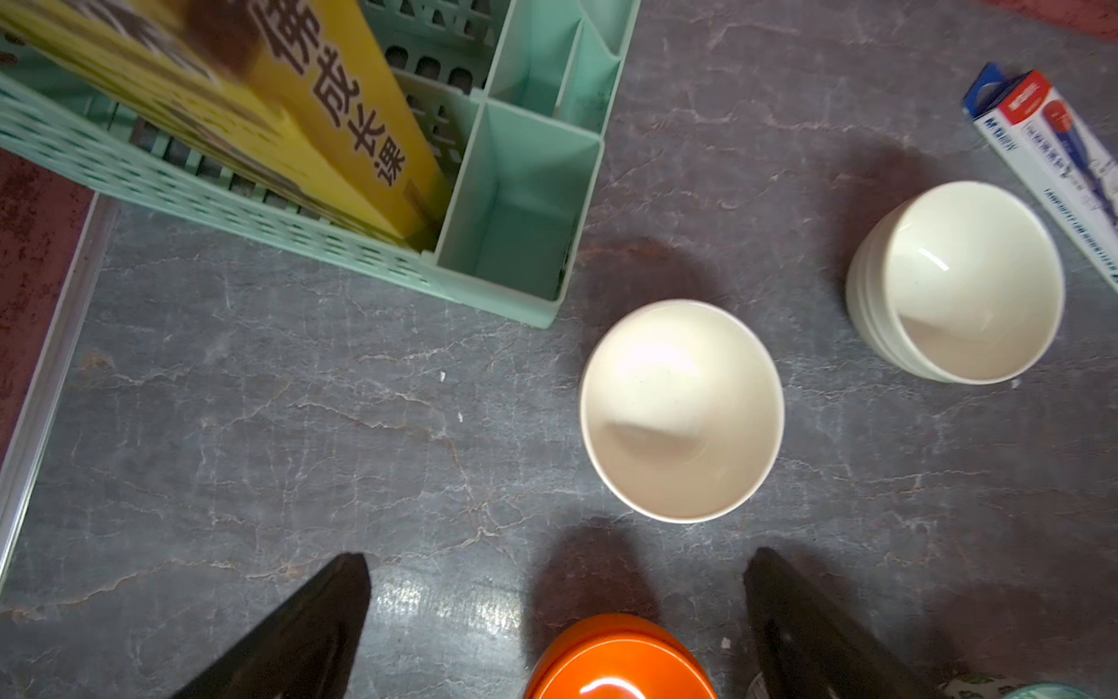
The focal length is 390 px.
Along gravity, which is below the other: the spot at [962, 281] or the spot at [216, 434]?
the spot at [216, 434]

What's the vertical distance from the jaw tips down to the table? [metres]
0.176 m

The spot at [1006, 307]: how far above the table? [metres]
0.043 m

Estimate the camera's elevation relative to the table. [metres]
0.274 m

